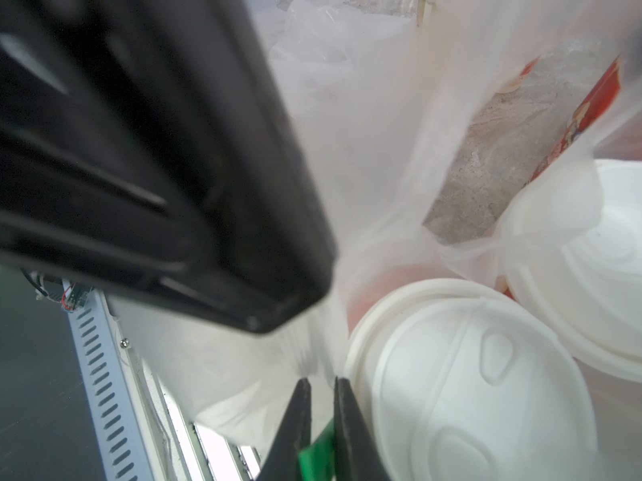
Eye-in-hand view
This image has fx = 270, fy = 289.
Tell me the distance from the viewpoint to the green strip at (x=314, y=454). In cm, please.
Close to 6.7 cm.
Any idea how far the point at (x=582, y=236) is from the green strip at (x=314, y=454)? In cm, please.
About 12.3 cm.
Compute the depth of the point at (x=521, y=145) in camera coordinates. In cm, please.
Approximately 33.1 cm.
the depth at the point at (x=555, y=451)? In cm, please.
About 9.1 cm from the camera.
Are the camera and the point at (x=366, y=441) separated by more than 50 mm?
Yes
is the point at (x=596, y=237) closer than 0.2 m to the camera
Yes
